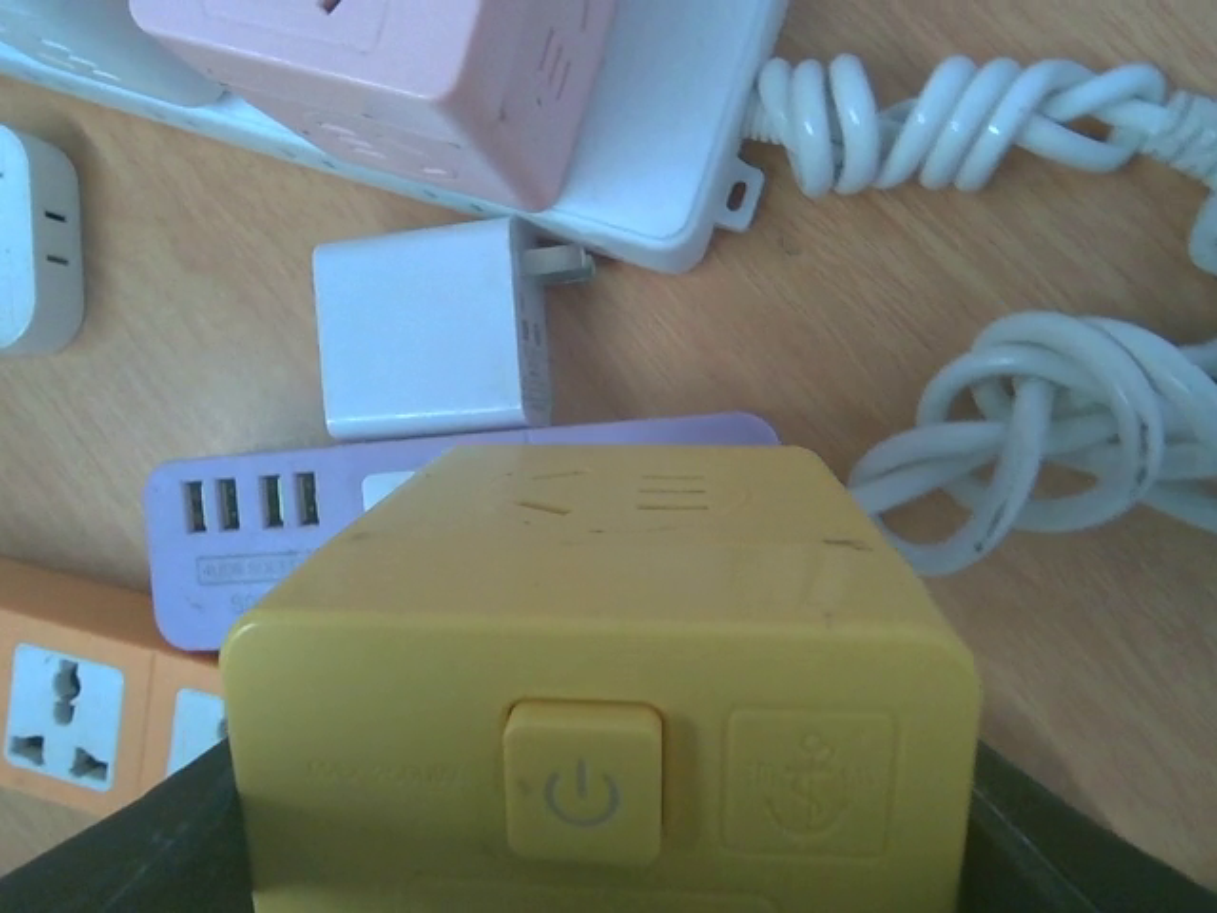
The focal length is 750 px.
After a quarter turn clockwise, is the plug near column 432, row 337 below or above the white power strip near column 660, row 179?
Above

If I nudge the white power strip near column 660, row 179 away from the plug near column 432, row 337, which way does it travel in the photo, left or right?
Right

